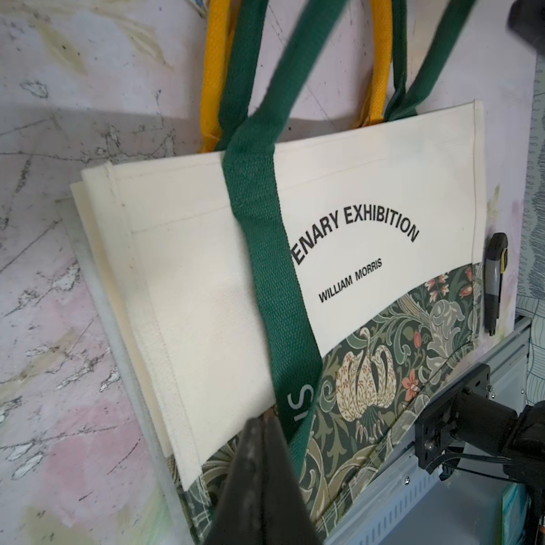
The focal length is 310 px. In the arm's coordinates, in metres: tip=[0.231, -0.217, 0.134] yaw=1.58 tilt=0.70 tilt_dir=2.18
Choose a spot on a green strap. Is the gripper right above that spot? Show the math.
Green strap: at (247, 160)
Where the gripper would land: (172, 350)
Error right in the picture: about 0.045 m
Error up in the picture: about 0.095 m
Picture right, in the arm's axes = (cos(yaw), sin(yaw)) = (cos(1.58), sin(1.58)) = (-0.009, 1.000)
Picture up, in the arm's axes = (-sin(yaw), cos(yaw)) = (-1.000, -0.009)
Move = error right * picture right + error up * picture up = 0.045 * (-0.009, 1.000) + 0.095 * (-1.000, -0.009) = (-0.095, 0.044) m
New position = tip + move = (0.231, -0.217) + (-0.095, 0.044) = (0.136, -0.173) m
Distance to move = sqrt((-0.095)^2 + 0.044^2) = 0.105 m
Lined up (within 0.02 m)? 0.105 >= 0.02, so no
